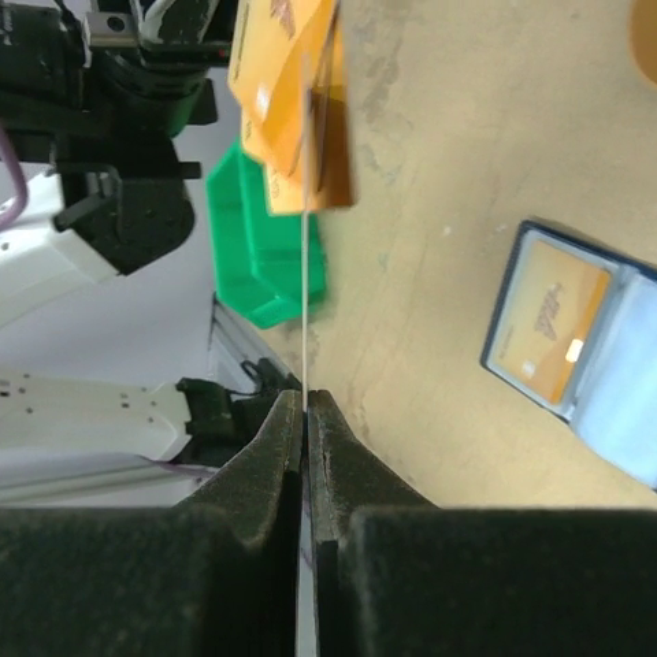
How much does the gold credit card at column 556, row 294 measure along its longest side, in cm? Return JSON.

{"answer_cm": 8.3}

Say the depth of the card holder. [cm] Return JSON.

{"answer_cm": 30.2}

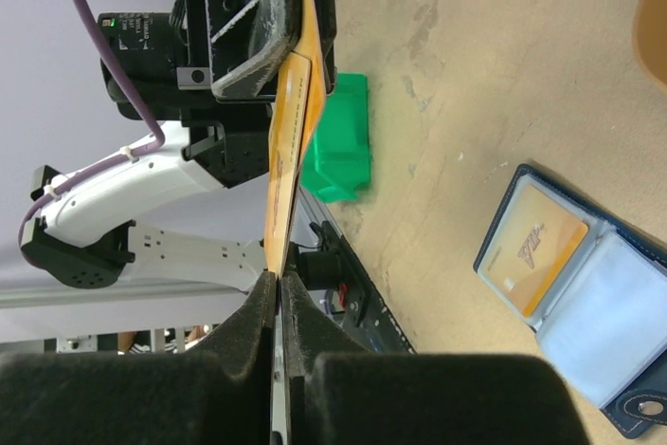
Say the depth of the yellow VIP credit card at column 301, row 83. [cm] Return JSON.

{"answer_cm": 12.5}

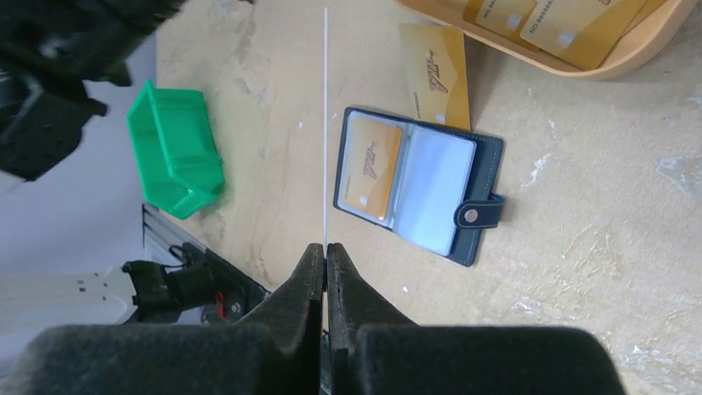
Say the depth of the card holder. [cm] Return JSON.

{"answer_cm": 29.1}

